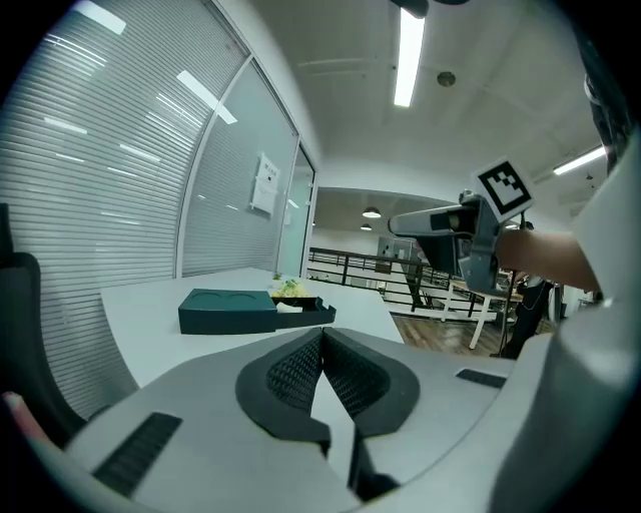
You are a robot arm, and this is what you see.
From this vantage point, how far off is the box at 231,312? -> About 0.33 m.
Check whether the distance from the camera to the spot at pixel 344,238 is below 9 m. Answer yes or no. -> Yes.
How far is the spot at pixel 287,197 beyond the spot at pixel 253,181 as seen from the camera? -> About 0.57 m.
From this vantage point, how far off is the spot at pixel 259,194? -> About 1.21 m.
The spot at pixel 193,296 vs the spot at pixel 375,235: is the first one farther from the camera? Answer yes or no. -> No.
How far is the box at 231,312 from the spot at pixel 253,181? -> About 1.14 m.
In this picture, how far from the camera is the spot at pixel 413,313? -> About 2.48 m.
